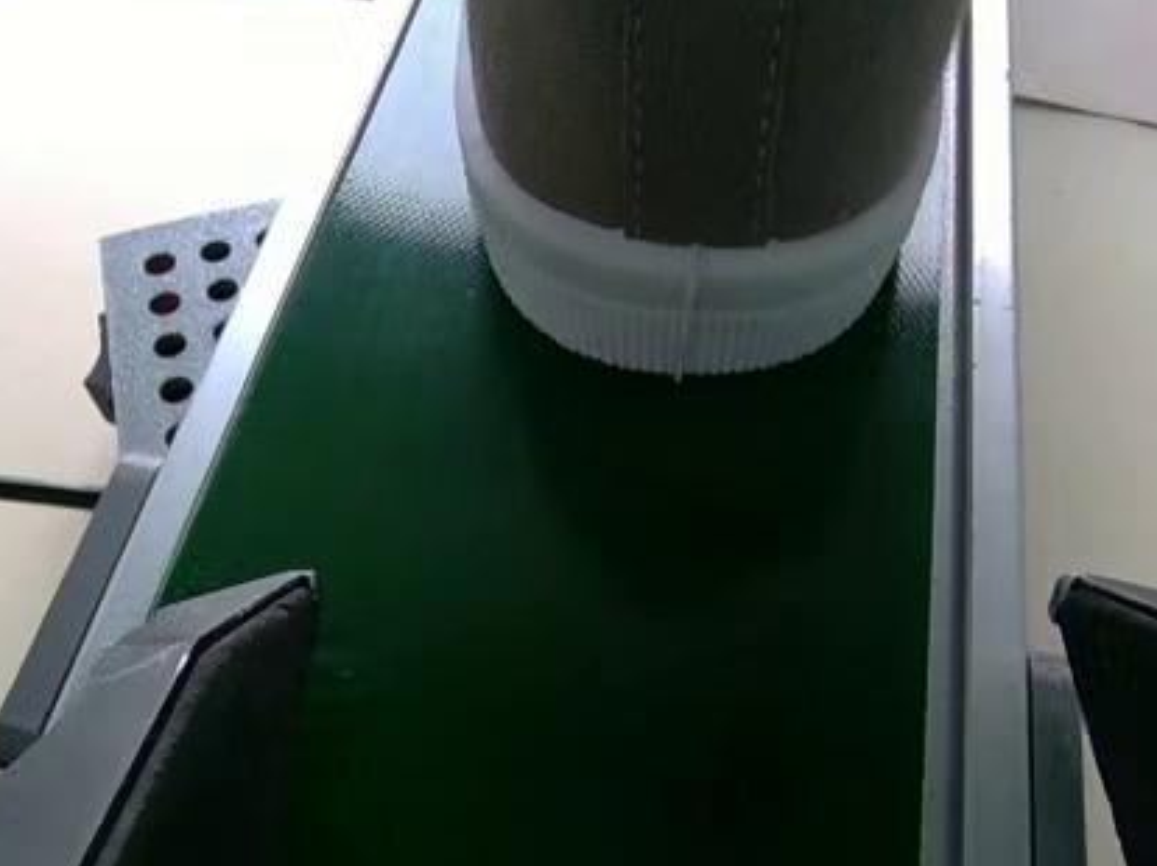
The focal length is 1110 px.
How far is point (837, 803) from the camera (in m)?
0.105
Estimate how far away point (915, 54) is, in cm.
10.3
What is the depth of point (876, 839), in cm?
10.4
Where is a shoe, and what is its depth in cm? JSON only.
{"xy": [702, 68], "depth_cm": 9.9}
